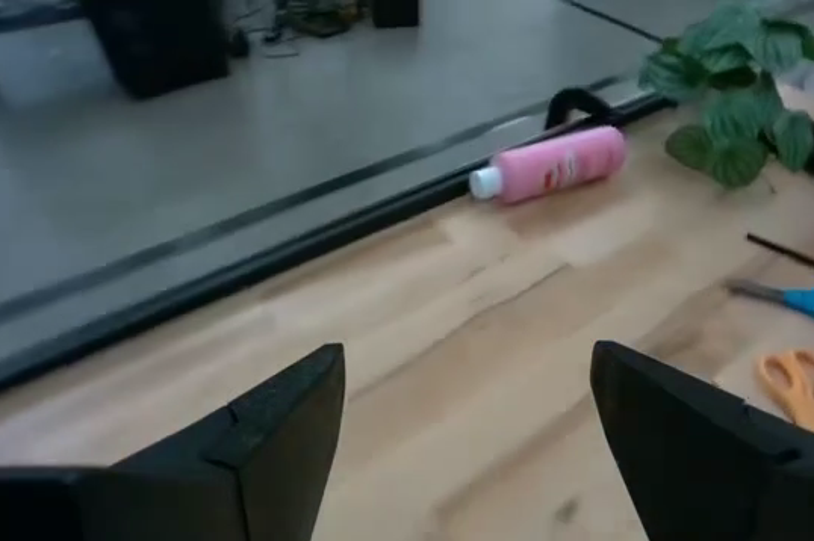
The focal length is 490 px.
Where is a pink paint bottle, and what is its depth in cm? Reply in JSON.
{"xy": [566, 160], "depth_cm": 47.2}
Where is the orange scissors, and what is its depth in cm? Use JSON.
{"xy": [811, 414], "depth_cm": 33.1}
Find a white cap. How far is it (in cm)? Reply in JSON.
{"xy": [486, 179], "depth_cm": 46.3}
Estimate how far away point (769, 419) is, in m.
0.069
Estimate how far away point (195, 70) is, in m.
2.443
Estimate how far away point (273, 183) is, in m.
1.931
